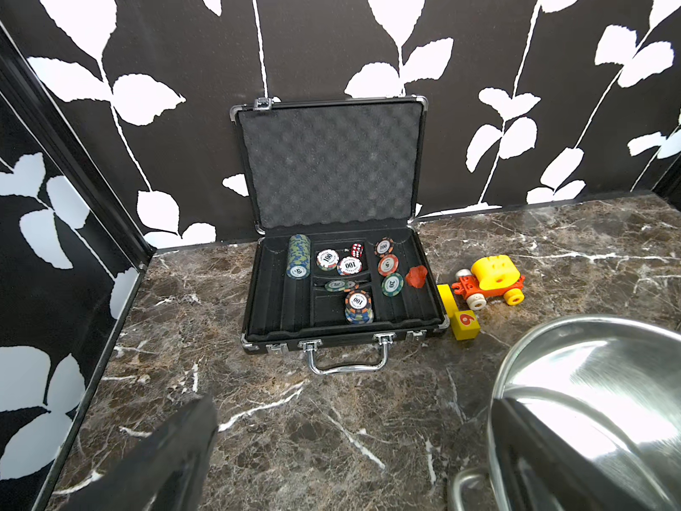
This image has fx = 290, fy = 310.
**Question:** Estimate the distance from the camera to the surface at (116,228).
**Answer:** about 53 centimetres

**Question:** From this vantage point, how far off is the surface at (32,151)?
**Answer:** about 40 centimetres

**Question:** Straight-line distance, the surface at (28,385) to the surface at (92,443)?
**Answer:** about 11 centimetres

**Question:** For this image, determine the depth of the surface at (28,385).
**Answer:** about 37 centimetres

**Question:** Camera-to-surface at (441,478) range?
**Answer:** about 32 centimetres

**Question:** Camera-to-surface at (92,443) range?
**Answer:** about 36 centimetres

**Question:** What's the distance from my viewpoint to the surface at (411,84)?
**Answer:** about 45 centimetres

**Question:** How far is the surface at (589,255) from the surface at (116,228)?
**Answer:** about 88 centimetres

